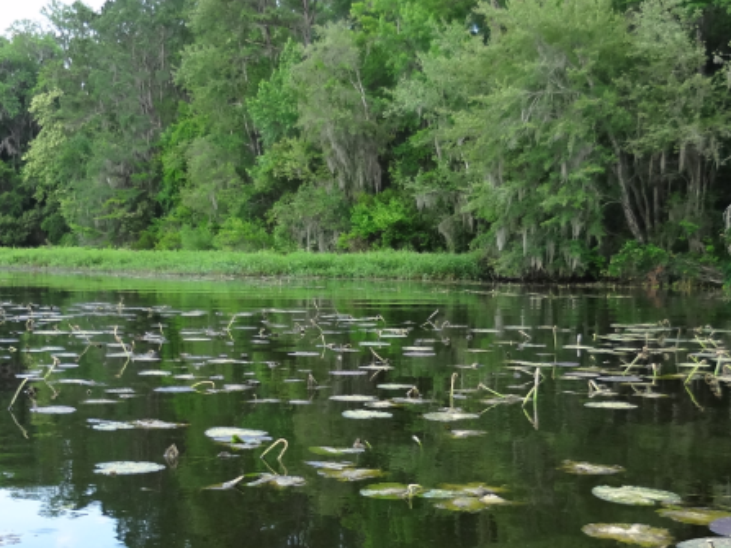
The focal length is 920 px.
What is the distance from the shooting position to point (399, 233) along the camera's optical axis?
38645mm

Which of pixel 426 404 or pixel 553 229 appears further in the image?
pixel 553 229

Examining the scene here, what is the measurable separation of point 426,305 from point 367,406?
12.5 meters

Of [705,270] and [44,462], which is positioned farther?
[705,270]

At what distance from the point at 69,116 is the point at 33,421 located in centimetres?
5327

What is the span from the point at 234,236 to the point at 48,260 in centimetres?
931

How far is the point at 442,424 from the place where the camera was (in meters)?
6.27

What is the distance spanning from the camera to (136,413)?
6511 millimetres

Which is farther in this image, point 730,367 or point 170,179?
point 170,179

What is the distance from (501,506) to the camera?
4339 mm

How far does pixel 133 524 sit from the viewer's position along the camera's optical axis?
4.00 metres

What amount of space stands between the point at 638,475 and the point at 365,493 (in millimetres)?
1562

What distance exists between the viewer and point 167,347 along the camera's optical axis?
34.7 ft

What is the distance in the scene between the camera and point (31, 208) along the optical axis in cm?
6436

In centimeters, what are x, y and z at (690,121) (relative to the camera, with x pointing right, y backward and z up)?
(931, -2675, 435)

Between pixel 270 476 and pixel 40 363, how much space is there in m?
5.02

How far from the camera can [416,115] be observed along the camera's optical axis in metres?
38.4

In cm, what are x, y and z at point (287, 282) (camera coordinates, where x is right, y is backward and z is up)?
(-273, -3209, -29)

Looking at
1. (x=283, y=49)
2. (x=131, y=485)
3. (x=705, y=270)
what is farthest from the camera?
(x=283, y=49)

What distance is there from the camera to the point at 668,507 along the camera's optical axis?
170 inches

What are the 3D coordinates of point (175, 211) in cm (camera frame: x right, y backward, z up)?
(-1068, -5198, 349)

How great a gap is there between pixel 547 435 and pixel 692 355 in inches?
144

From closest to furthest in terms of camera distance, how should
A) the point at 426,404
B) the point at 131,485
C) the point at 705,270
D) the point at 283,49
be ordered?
the point at 131,485 → the point at 426,404 → the point at 705,270 → the point at 283,49
